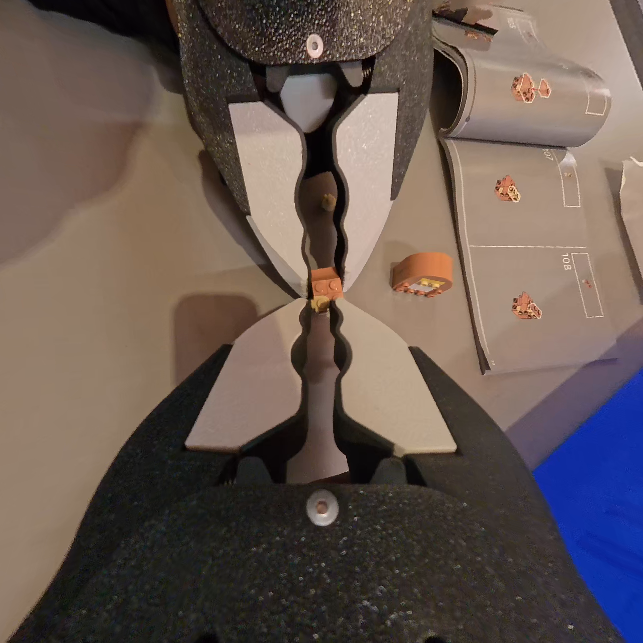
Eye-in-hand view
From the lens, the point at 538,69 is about 202 millimetres away.
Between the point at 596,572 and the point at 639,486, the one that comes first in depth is the point at 596,572.
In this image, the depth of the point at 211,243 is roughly 171 millimetres.
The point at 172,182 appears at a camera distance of 173 millimetres.
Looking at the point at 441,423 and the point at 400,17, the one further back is the point at 400,17.
